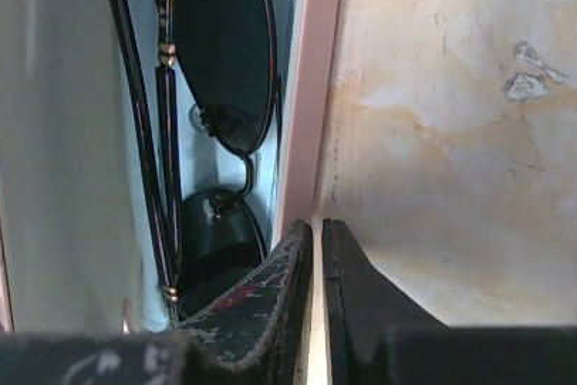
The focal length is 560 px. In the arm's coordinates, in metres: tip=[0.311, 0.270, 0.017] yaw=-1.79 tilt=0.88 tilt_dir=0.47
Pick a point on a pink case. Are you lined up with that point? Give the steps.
Pink case: pixel (3, 13)
Where the gripper would land if lowered vertically: (331, 224)
Offset right in the image ≈ -0.035 m
Offset up in the image ≈ 0.055 m
Image right, in the arm's axes = (cos(yaw), sin(yaw)) = (cos(-1.79), sin(-1.79)) = (-0.217, -0.976)
Image up, in the arm's axes = (-sin(yaw), cos(yaw)) = (0.976, -0.217)
Move = offset right × image right + offset up × image up = -0.035 × (-0.217, -0.976) + 0.055 × (0.976, -0.217) = (0.061, 0.022) m
Goal = tip + move = (0.311, 0.270) + (0.061, 0.022) = (0.372, 0.292) m
Length of the move = √(0.061² + 0.022²) = 0.065 m
Lined up (within 0.02 m)? 0.065 ≥ 0.02, so no
